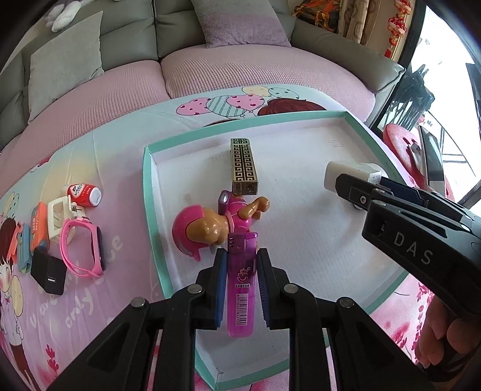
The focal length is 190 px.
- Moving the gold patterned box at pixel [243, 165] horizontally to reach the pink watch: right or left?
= left
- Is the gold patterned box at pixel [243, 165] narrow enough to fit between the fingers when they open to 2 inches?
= yes
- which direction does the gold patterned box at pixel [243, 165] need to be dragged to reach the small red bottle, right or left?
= left
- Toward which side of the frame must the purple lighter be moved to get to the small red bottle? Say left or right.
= left
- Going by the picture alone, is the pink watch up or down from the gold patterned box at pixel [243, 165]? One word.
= down
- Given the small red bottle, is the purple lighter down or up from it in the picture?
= down
